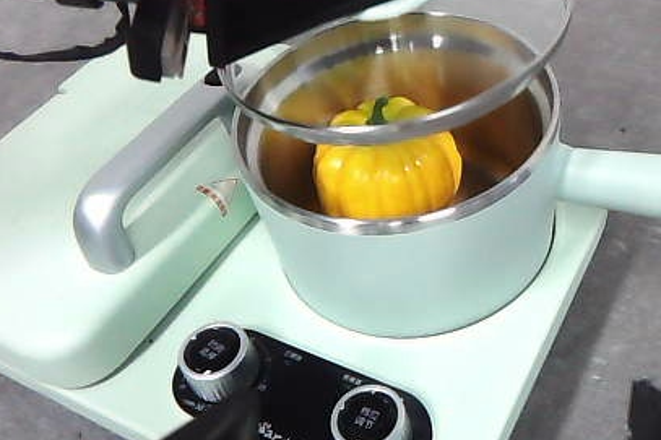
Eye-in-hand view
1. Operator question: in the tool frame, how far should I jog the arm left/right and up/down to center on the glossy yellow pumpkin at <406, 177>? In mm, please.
left by 18 mm / down by 38 mm
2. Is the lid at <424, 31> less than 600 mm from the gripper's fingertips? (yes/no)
yes
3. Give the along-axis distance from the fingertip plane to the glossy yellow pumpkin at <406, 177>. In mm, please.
258 mm
